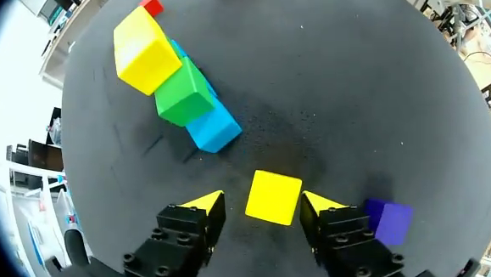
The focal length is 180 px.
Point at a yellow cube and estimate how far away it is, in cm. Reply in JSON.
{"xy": [275, 192], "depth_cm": 10.3}
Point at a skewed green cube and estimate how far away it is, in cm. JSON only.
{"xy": [182, 97], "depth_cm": 9.4}
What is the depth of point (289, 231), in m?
0.12
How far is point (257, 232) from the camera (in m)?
0.13
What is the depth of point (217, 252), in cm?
12.5
